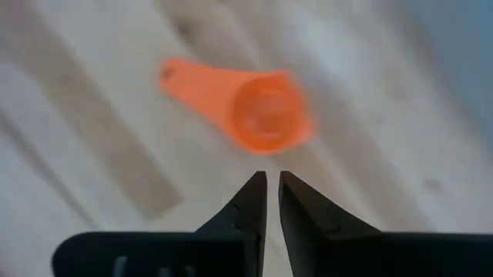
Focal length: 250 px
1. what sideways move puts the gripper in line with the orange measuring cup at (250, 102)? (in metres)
Left by 0.011 metres
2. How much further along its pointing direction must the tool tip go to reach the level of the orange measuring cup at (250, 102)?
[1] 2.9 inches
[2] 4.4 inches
2
